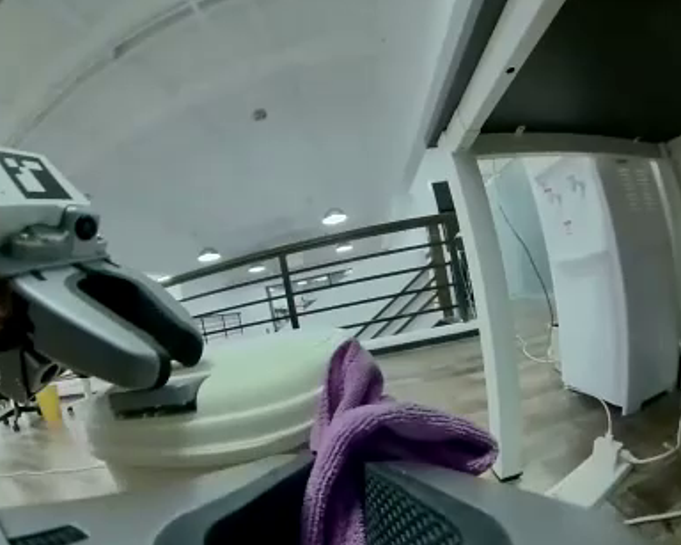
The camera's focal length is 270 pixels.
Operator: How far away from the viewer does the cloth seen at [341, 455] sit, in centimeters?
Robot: I'd estimate 8.4 centimeters.
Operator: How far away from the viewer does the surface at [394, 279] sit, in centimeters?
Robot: I'd estimate 350.3 centimeters.
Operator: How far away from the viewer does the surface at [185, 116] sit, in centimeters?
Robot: I'd estimate 319.1 centimeters.
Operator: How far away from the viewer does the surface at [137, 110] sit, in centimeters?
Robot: I'd estimate 278.8 centimeters.
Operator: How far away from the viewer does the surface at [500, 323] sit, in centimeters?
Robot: I'd estimate 44.3 centimeters.
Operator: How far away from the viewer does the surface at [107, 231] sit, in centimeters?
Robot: I'd estimate 423.0 centimeters.
